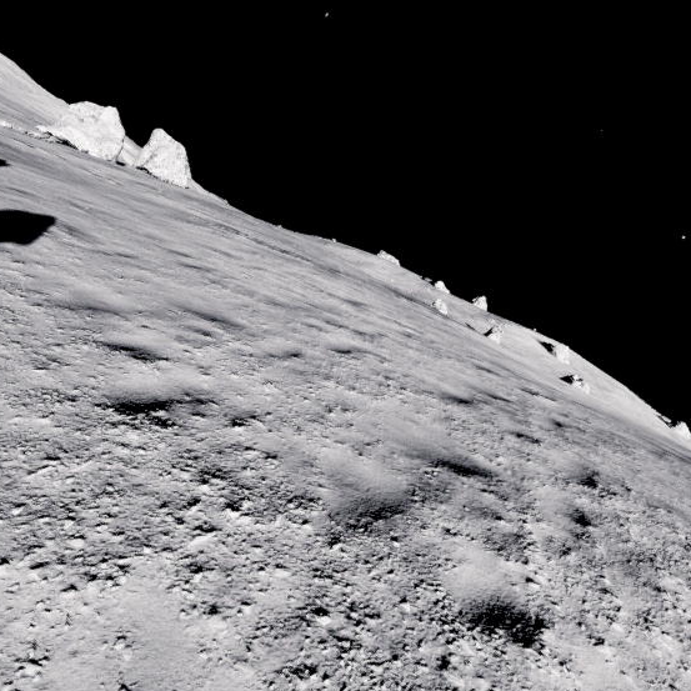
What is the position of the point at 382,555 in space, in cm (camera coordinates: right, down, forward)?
(27, 156, 306)

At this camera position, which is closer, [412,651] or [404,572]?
[412,651]

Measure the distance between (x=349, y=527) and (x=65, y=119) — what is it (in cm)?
5128

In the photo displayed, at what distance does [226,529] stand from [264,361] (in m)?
2.94

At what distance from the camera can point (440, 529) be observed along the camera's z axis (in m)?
3.61

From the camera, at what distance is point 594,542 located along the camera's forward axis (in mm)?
4398

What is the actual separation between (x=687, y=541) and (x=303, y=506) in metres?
5.14

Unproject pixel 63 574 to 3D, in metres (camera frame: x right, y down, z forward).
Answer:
(-1.44, 1.16, 2.01)

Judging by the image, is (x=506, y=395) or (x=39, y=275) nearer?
(x=39, y=275)

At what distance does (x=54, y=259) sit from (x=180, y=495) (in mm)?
5047

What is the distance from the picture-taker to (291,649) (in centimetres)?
217

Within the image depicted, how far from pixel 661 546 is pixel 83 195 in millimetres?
14849

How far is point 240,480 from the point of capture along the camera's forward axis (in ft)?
10.4

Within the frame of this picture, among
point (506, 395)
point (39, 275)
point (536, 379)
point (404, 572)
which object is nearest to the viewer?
point (404, 572)

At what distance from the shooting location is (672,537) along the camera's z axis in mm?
5229

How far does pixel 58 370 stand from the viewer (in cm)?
345

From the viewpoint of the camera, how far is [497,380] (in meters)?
10.3

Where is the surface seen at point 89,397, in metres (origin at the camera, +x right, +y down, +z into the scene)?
(-2.18, 0.44, 3.30)

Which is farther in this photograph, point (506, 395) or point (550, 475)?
point (506, 395)

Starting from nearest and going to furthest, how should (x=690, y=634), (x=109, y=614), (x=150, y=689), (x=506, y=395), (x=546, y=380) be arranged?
(x=150, y=689) → (x=109, y=614) → (x=690, y=634) → (x=506, y=395) → (x=546, y=380)

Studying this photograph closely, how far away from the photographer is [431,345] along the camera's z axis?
11.1 meters

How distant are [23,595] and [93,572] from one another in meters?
0.30

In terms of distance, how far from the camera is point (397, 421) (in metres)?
5.38
